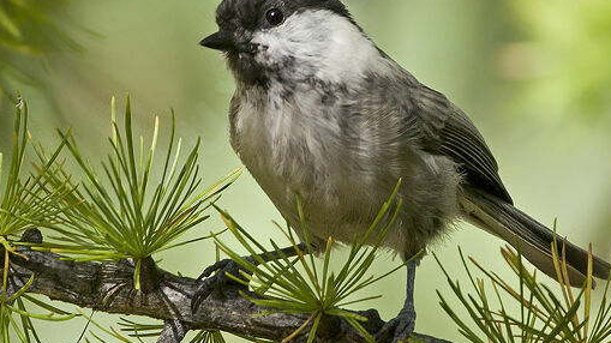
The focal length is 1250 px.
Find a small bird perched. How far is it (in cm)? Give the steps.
Location: (359, 139)
Edge pixels: (215, 17), (582, 283)
Size in the image = √((582 - 215)² + (283 - 17)²) = 453 px
Physical size ≈ 9.3 cm
Distance from the camera = focal length · physical size / size in the image = 1250 · 9.3 / 453 = 25.7 cm
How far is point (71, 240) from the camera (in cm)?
19.7
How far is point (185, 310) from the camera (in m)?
0.201
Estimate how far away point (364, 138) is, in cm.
25.1
